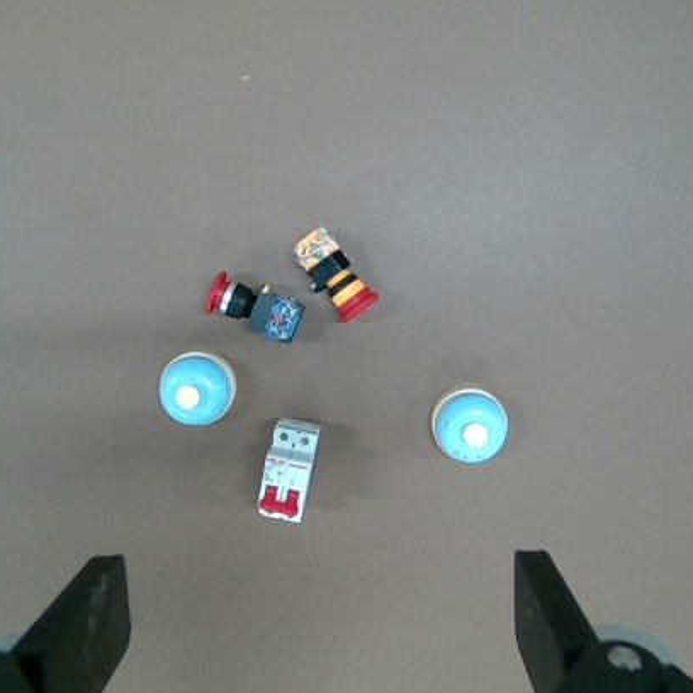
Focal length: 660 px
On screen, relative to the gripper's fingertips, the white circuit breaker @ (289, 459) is higher.
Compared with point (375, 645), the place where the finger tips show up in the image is higher.
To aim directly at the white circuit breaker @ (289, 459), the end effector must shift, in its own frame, down.
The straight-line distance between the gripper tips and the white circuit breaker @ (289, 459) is 36 centimetres.
